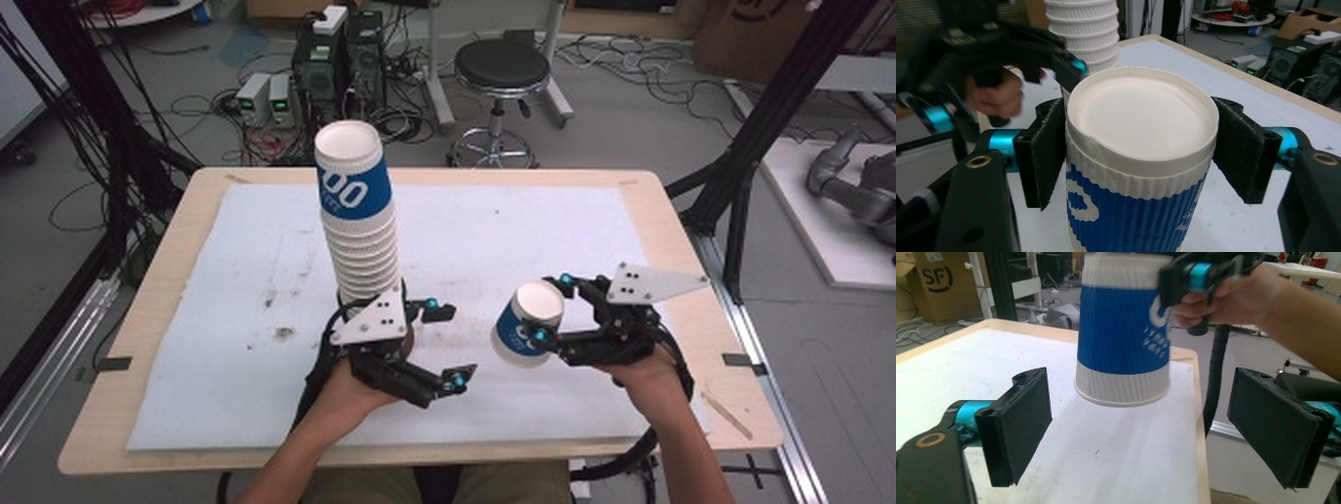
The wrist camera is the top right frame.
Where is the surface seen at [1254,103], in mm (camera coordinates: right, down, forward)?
(257, -42, 430)

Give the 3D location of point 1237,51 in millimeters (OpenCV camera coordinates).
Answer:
(1210, -748, 2304)

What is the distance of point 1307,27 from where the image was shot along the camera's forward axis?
2107 millimetres

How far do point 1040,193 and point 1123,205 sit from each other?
29 mm

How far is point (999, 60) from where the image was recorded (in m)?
0.20

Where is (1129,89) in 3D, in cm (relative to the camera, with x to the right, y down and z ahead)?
(0.5, -1.5, 9.6)

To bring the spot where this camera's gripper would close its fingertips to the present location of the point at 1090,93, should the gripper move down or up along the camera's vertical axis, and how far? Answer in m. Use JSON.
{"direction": "up", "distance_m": 0.020}

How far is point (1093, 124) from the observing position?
82mm

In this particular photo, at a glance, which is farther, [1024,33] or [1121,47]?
[1121,47]

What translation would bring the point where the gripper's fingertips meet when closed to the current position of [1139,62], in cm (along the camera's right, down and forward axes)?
(4.4, -17.0, 47.9)

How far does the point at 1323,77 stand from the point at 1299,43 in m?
0.26

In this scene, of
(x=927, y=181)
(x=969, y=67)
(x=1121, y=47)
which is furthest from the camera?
(x=927, y=181)

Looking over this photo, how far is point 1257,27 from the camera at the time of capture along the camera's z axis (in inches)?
103.92

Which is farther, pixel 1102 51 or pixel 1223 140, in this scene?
pixel 1102 51

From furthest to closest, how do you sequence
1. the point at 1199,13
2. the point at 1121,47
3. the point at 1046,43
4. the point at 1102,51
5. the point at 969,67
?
the point at 1199,13
the point at 1121,47
the point at 1102,51
the point at 1046,43
the point at 969,67

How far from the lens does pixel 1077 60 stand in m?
0.19

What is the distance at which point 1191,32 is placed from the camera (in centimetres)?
283.0

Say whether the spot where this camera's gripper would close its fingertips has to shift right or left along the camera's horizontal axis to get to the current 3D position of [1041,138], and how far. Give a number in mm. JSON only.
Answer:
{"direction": "left", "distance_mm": 35}

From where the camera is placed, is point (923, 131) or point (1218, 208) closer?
point (1218, 208)

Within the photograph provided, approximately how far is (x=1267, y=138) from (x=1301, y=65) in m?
1.74

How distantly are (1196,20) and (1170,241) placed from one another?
3.20 meters

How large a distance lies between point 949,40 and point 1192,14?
3226mm

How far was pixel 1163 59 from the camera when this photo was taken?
1.977 ft

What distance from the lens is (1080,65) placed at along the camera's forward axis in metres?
0.18

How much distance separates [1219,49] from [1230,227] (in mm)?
2486

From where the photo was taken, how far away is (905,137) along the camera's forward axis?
136.6 cm

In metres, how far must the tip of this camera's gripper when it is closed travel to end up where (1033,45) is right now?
0.14
